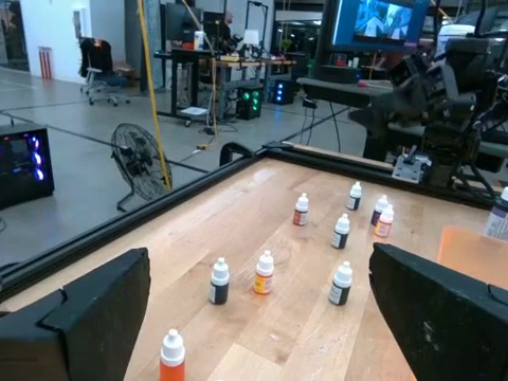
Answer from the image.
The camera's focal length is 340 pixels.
Prompt: Tap the tiny white-topped bottle located at (342, 229) on its left side, camera view. Does the tiny white-topped bottle located at (342, 229) end up closer or farther, relative to the orange bottle located at (173, 354)?
Response: farther

Prompt: To line the tiny white-topped bottle located at (342, 229) up horizontally with the small food coloring bottle located at (264, 266) in the image, which way should it slide, right or left?
Response: left

Prompt: If you cropped inward from the left edge of this photo, which would be cut off first, the small food coloring bottle located at (264, 266) or the orange bottle located at (173, 354)?
Response: the orange bottle

